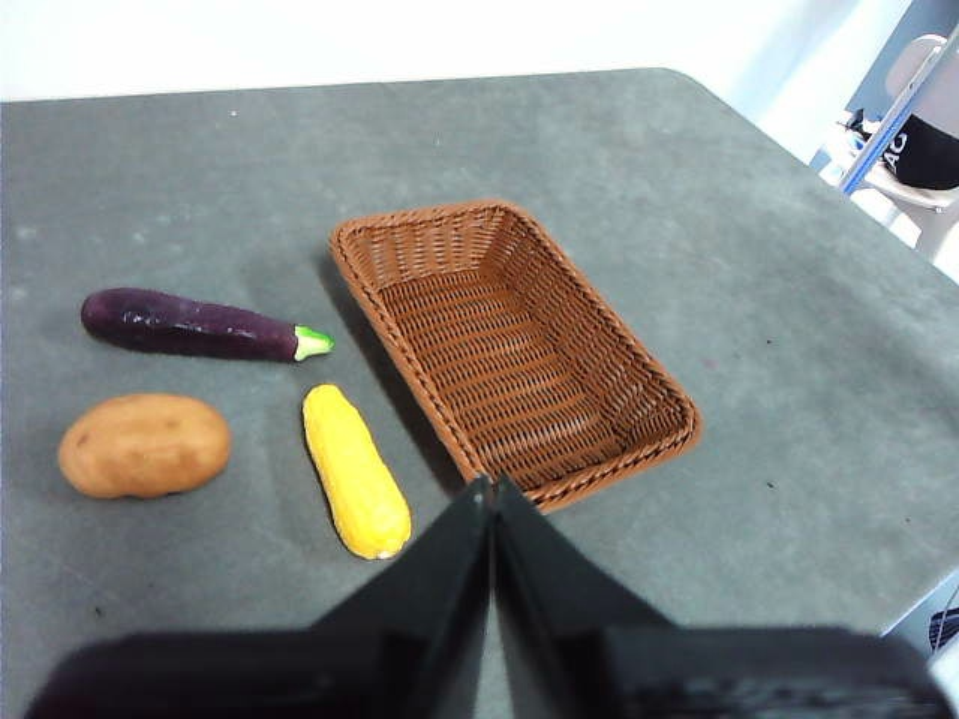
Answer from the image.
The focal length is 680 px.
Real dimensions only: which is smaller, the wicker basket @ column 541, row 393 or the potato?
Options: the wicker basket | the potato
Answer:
the potato
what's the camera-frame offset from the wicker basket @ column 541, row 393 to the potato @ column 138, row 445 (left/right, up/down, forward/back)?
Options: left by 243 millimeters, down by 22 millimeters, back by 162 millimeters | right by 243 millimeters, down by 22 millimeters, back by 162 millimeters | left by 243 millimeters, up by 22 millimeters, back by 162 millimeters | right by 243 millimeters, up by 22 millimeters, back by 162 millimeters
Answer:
left by 243 millimeters, down by 22 millimeters, back by 162 millimeters
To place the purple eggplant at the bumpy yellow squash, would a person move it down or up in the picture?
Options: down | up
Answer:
down
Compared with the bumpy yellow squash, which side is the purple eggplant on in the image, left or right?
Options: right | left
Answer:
left
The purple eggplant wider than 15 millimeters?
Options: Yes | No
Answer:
Yes
